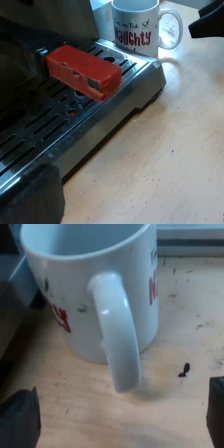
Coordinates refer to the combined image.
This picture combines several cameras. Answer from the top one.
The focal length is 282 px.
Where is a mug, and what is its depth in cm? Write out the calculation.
Location: (136, 28)
Edges: (114, 28), (182, 28)
Size in pixels = 182 - 114 = 68 px
Real size ~ 11.9 cm
Depth = focal length * real size / size in pixels = 282 * 11.9 / 68 = 49.4 cm
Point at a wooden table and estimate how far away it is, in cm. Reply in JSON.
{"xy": [205, 130], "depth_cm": 39.6}
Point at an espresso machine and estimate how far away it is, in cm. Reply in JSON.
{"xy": [61, 18], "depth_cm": 39.5}
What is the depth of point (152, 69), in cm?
41.1
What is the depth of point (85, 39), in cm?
44.9
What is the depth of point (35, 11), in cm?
35.4
